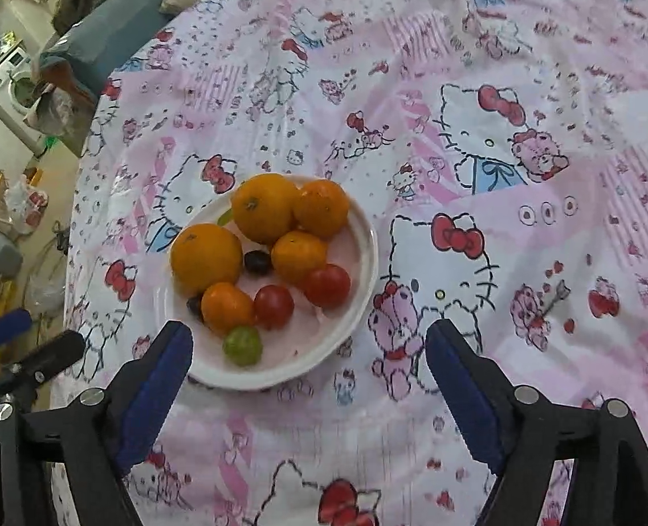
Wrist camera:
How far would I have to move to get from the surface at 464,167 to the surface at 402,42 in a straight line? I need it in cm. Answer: About 21.3 cm.
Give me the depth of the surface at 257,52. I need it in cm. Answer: Depth: 45.4 cm.
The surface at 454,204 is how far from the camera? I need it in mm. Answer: The depth is 267 mm.
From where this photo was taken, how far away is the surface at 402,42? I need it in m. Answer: Somewhere near 0.369 m.
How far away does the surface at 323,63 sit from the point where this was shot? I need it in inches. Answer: Estimated at 16.5 in.
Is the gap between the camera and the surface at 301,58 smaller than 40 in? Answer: yes
